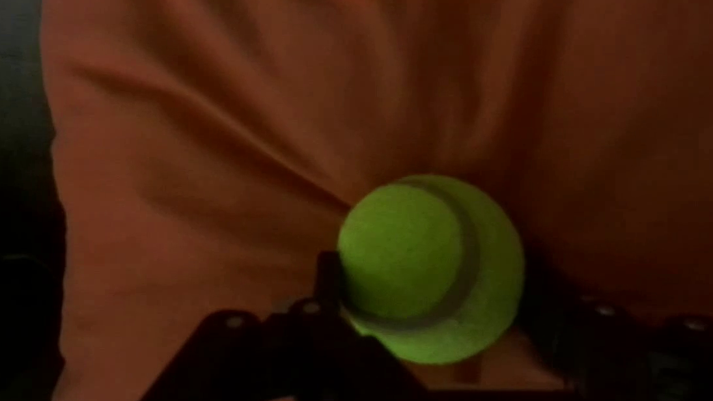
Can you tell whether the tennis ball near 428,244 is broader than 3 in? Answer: No
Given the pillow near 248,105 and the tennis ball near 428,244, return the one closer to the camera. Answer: tennis ball
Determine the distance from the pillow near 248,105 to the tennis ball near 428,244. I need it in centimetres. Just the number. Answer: 8.5
